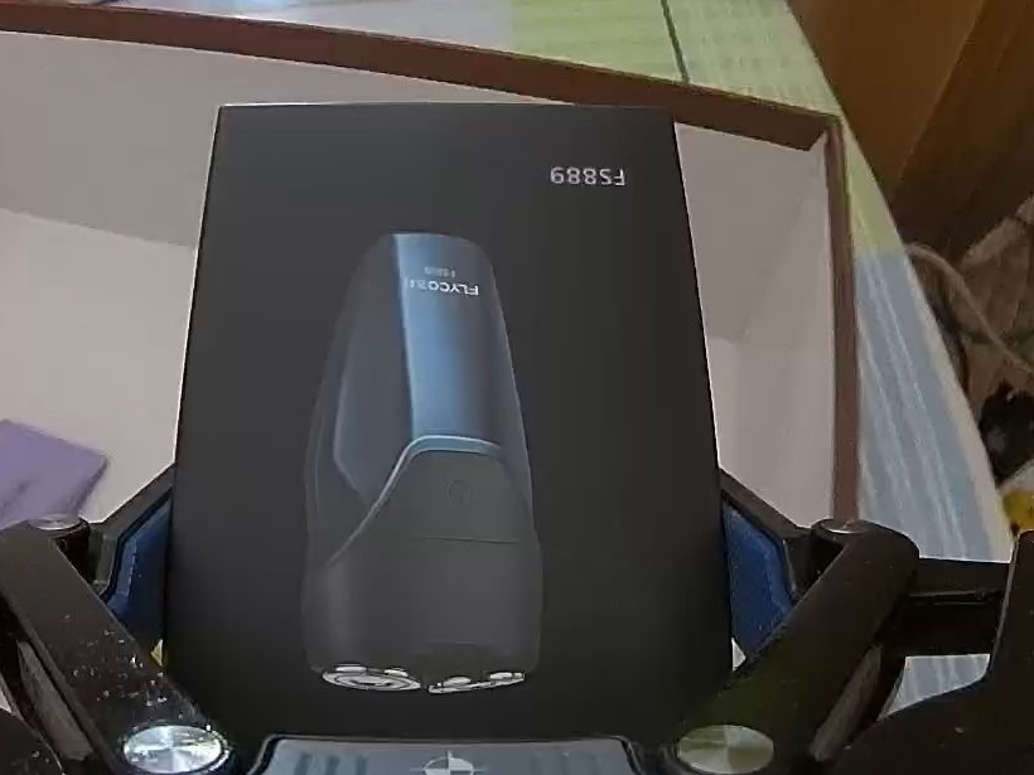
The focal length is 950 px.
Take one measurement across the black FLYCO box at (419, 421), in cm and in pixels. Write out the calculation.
Physical size ≈ 7.1 cm
Edges: (180, 421), (711, 421)
Size in pixels = 711 - 180 = 531 px
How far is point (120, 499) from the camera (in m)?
0.298
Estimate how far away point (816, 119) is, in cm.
23.9
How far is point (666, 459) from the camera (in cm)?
11.9
